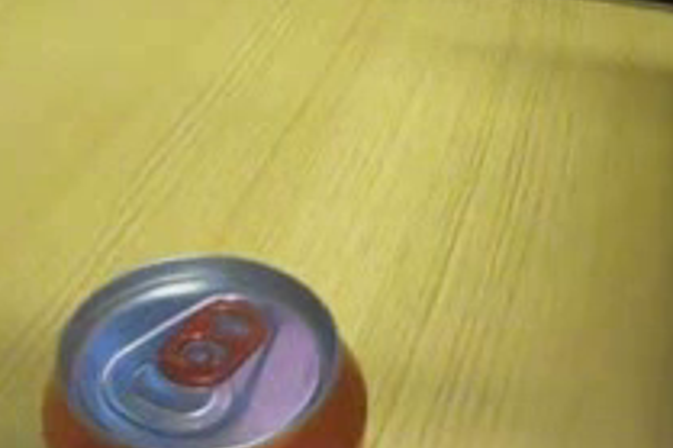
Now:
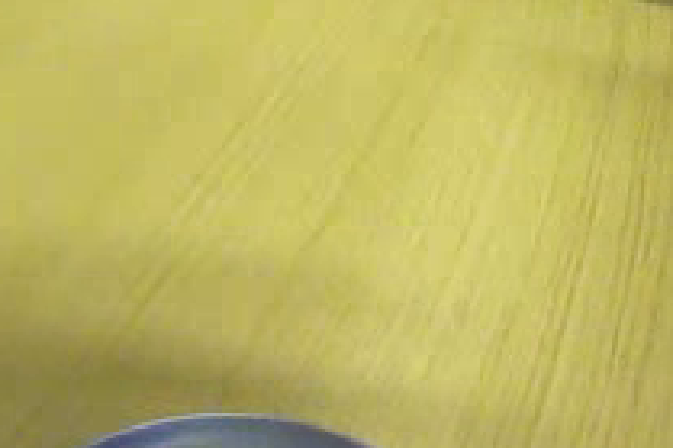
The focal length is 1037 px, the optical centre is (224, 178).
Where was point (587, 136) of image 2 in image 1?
[480, 110]
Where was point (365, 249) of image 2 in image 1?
[287, 201]
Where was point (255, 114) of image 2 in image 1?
[199, 102]
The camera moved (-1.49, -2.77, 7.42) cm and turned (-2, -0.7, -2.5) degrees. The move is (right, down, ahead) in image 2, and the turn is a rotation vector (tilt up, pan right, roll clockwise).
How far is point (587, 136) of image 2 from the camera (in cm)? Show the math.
Same point in image 1: (480, 110)
Lens distortion: too large to triangulate
Depth by eye ≈ 35.8 cm
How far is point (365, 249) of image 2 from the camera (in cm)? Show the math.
Same point in image 1: (287, 201)
Lens distortion: too large to triangulate
Depth by eye ≈ 31.6 cm
